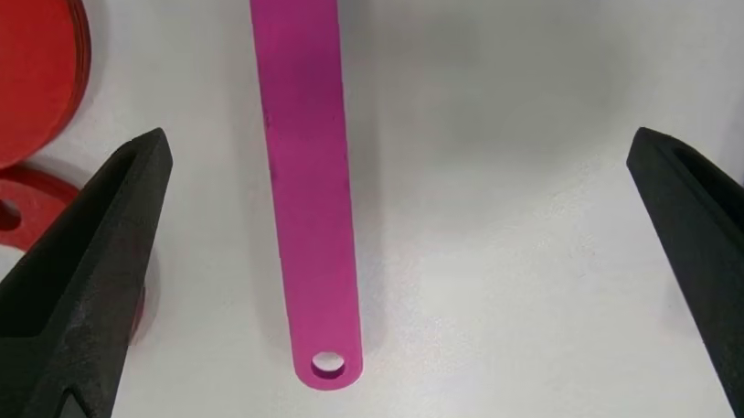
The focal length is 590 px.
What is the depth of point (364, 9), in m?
0.14
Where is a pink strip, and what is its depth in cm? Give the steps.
Pixel: (307, 140)
Edges: (267, 146), (346, 140)
Size in the image = sqrt((346 - 267)**2 + (146 - 140)**2) = 79 px
Actual size ~ 2.0 cm
Depth = focal length * actual size / size in the image = 590 * 2.0 / 79 = 14.9 cm
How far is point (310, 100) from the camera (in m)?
0.14
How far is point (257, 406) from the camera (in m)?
0.19
